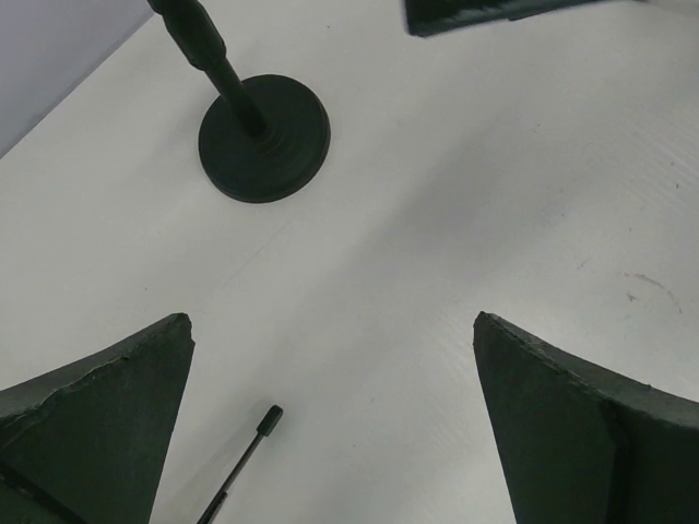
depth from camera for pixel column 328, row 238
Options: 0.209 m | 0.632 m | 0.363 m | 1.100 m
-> 0.363 m
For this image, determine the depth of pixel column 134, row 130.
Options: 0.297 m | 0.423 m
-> 0.423 m
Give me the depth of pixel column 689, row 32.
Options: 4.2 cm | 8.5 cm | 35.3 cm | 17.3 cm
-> 35.3 cm
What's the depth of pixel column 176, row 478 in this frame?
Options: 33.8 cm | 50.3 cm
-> 33.8 cm
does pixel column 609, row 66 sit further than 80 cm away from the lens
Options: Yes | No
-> No
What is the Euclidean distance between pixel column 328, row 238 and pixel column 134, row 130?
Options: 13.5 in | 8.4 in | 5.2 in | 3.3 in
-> 8.4 in
